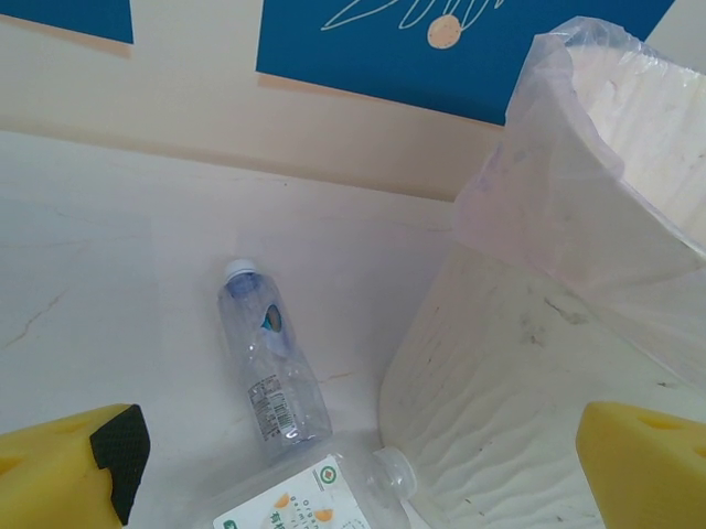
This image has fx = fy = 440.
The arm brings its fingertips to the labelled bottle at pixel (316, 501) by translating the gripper 2.7cm left, 18.9cm down and 11.6cm forward.
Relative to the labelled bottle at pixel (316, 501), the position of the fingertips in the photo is higher.
